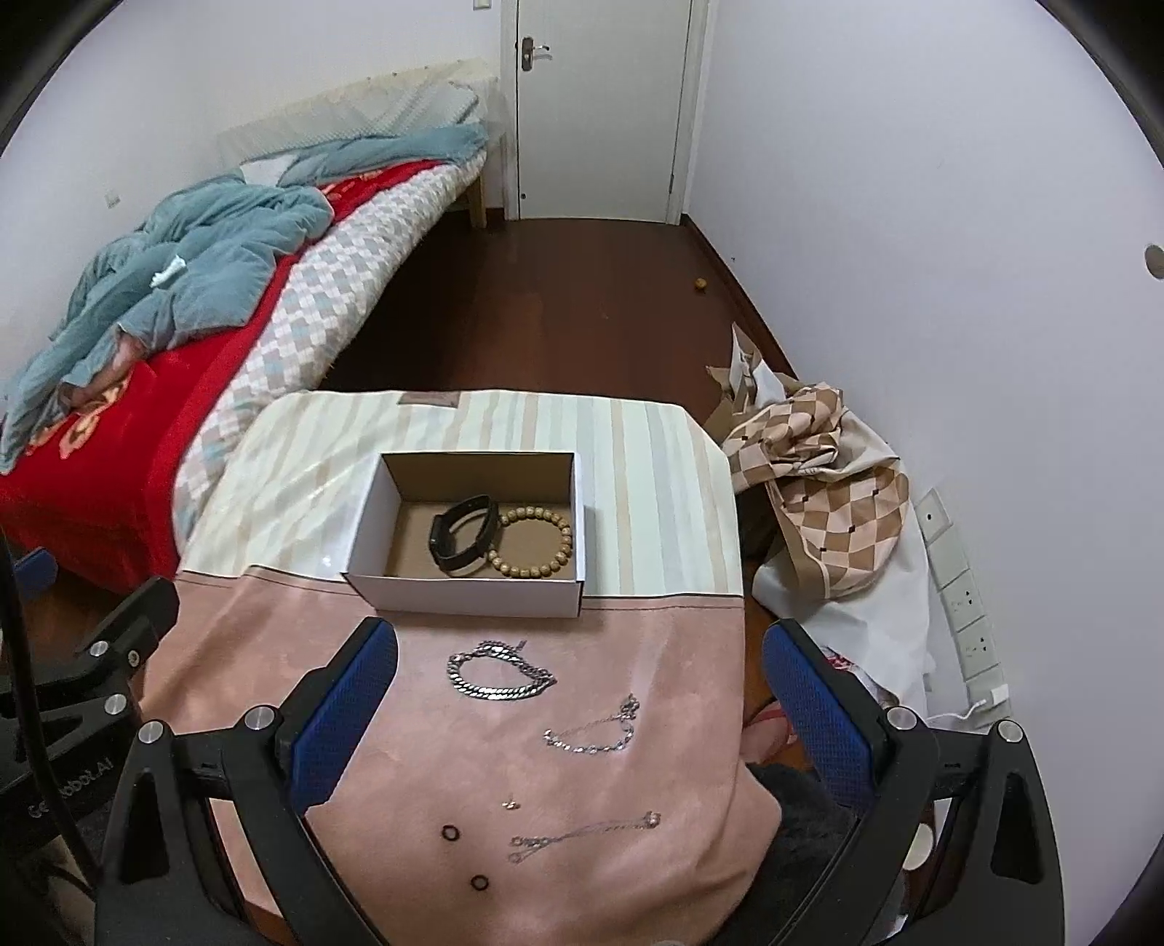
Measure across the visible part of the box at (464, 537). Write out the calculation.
Real size ≈ 13.6 cm
Edge pixels: (464, 614), (465, 452)
Size in the image = √((465 - 464)² + (614 - 452)²) = 162 px
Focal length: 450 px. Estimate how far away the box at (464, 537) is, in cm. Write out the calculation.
Distance from the camera = focal length × real size / size in the image = 450 × 13.6 / 162 = 37.8 cm
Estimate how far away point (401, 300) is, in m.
1.48
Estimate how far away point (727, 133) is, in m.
1.31
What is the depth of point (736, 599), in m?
0.37
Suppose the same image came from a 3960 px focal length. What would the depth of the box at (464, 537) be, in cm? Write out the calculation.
Distance from the camera = focal length × real size / size in the image = 3960 × 13.6 / 162 = 332.4 cm
